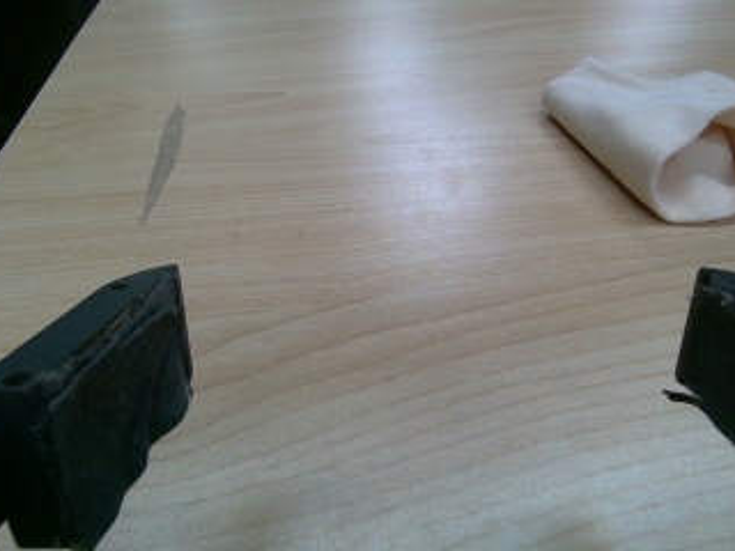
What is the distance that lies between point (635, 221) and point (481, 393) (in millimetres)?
99

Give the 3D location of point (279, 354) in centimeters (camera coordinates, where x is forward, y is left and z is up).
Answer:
(14.4, 2.5, -2.3)

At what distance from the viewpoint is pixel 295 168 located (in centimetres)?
20.8

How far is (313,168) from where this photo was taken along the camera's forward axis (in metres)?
0.208

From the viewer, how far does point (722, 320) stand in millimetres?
77

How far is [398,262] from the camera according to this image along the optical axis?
6.65 inches

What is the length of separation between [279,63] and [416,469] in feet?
0.783

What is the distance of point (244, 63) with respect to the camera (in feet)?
0.920

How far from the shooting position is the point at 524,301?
0.156 meters

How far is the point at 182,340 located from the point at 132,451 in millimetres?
20

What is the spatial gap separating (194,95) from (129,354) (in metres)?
0.216

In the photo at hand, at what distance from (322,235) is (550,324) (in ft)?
0.271

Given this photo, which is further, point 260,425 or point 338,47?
point 338,47

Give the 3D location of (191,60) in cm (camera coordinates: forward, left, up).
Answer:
(28.3, 9.9, 12.1)

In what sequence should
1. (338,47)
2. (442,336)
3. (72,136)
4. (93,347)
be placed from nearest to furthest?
(93,347)
(442,336)
(72,136)
(338,47)

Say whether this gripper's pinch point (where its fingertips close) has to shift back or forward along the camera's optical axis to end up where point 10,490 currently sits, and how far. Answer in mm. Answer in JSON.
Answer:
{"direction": "back", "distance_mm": 55}

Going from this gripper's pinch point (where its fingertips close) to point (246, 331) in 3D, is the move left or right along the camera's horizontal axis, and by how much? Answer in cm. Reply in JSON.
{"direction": "left", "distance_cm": 4.9}

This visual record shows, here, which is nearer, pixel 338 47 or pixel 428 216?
pixel 428 216

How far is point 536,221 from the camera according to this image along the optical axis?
0.600 ft

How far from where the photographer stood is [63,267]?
170mm

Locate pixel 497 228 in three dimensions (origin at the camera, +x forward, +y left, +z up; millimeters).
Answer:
(180, -47, 17)

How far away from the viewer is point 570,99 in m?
0.217

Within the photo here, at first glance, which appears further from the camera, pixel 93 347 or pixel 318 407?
pixel 318 407

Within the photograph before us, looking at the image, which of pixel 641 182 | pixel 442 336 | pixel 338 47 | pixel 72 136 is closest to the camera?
pixel 442 336

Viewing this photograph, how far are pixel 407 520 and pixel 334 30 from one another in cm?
29.0

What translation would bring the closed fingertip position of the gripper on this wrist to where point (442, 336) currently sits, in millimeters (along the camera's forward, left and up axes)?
(34, -9, -10)

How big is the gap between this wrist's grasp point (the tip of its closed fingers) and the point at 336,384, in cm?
3.9
